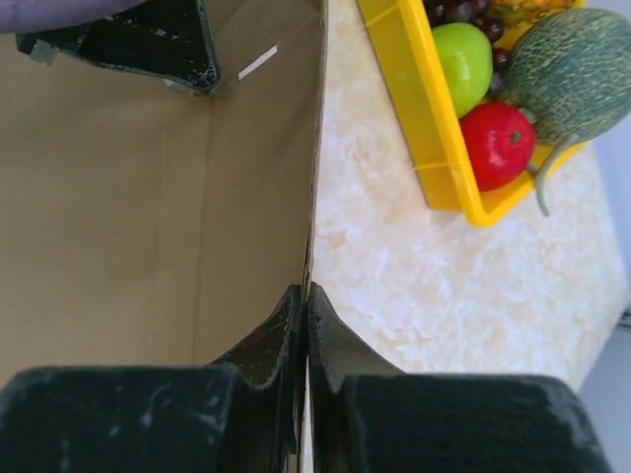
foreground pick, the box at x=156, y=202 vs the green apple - the box
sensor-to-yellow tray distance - 11.2 in
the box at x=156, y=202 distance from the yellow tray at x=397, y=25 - 8.4 in
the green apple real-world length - 2.4 in
